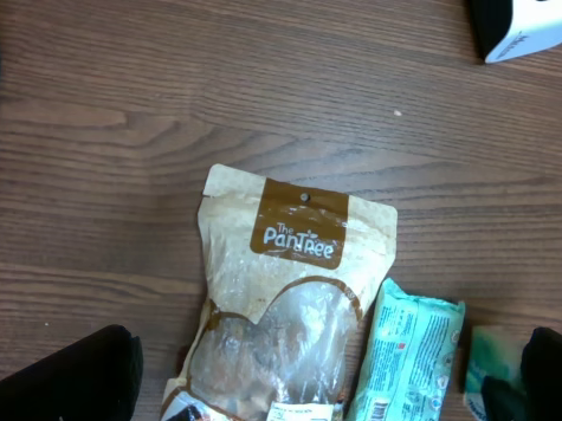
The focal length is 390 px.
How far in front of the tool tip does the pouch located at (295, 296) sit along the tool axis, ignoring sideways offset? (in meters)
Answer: 0.157
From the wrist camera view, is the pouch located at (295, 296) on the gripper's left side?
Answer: yep
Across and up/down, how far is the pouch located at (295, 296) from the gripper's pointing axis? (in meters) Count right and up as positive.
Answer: (-0.018, -0.107)
